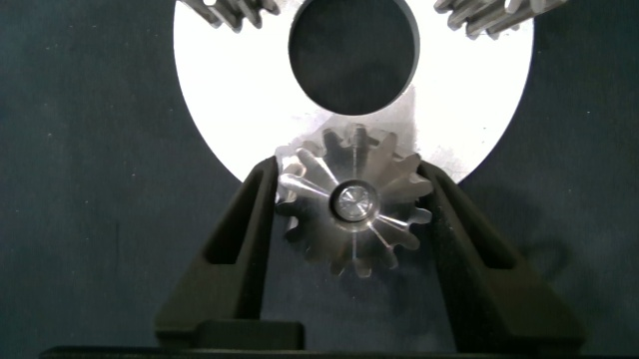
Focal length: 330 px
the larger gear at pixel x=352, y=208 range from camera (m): 0.103
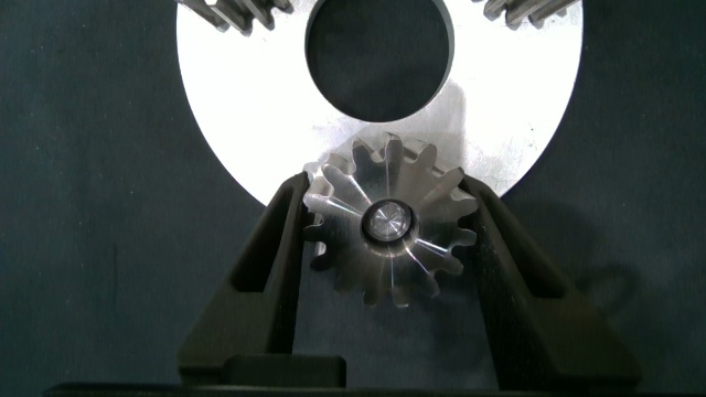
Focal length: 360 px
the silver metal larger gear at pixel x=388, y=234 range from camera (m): 0.103
